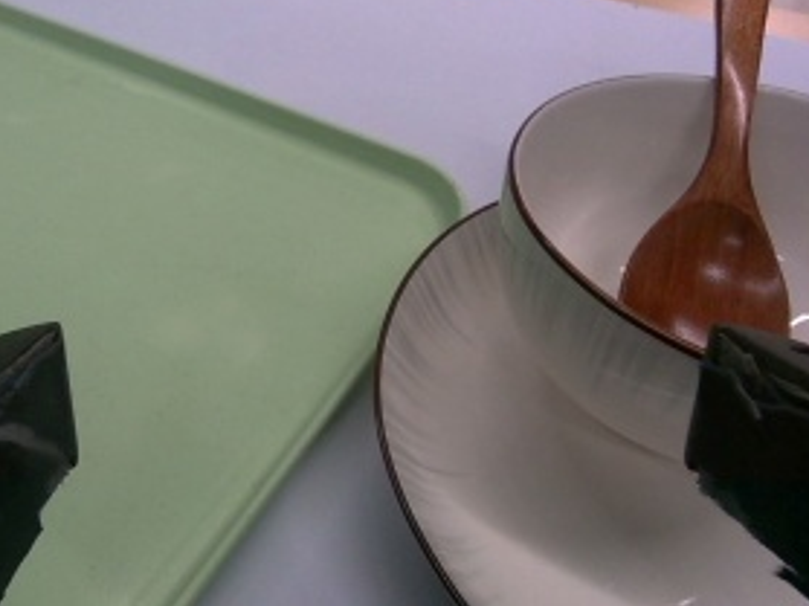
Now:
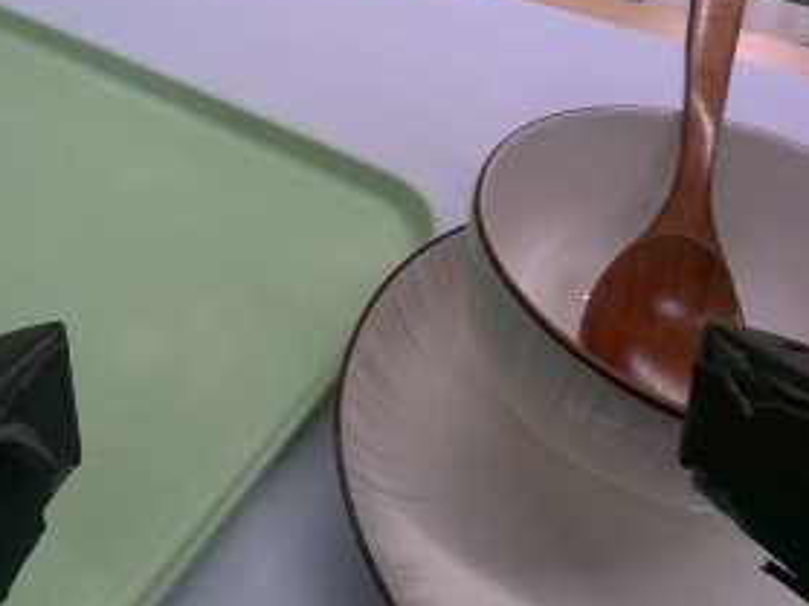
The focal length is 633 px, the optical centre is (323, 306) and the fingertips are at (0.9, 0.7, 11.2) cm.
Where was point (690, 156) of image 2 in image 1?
[725, 122]
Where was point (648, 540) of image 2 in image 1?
[693, 511]
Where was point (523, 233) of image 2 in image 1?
[558, 204]
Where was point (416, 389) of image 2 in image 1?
[451, 366]
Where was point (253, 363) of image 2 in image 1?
[287, 346]
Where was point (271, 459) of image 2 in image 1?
[310, 439]
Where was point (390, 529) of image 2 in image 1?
[434, 504]
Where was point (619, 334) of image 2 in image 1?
[656, 304]
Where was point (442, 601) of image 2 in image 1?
[491, 573]
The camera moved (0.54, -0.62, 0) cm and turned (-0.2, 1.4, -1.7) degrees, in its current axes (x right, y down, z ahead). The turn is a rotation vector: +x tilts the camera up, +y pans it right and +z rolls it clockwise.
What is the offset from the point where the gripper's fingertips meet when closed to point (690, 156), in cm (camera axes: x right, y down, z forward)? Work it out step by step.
Match in image 1: (725, 122)
Lens distortion: small
Without the rotation = (725, 122) rotated by (0.2, -1.4, 1.7) degrees = (709, 134)
Parallax in y = 134 − 156 = -22 px
Pixels from centre = 134 − 306 = -172 px
Depth = (focal length × move down − pixels from centre × move ahead) / parallax = (633 × (-0.62) − (-172) × 0) / (-22) = (-392.46 − 0) / (-22) = -392.46 / (-22) = 17.8 cm
Right of the camera = (x − centre x) × depth / focal length = (690 − 323) × 17.8 / 633 = 10.3 cm
Down from the camera = (y − centre y) × depth / focal length = (156 − 306) × 17.8 / 633 = -4.2 cm
From the fingertips = (right, down, depth) − fingertips = (10.3, -4.2, 17.8) − (0.9, 0.7, 11.2) = (9.4, -4.9, 6.6) cm
Between the fingers? no
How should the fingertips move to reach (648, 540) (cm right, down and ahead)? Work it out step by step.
Match in image 1: (693, 511)
Lens distortion: small
Without the rotation = (693, 511) rotated by (0.2, -1.4, 1.7) degrees = (666, 516)
Parallax in y = 516 − 540 = -24 px
Pixels from centre = 516 − 306 = 210 px
Depth = (focal length × move down − pixels from centre × move ahead) / parallax = (633 × (-0.62) − 210 × 0) / (-24) = (-392.46 − 0) / (-24) = -392.46 / (-24) = 16.4 cm
Right of the camera = (x − centre x) × depth / focal length = (648 − 323) × 16.4 / 633 = 8.4 cm
Down from the camera = (y − centre y) × depth / focal length = (540 − 306) × 16.4 / 633 = 6.1 cm
From the fingertips = (right, down, depth) − fingertips = (8.4, 6.1, 16.4) − (0.9, 0.7, 11.2) = (7.5, 5.4, 5.2) cm
Between the fingers? no
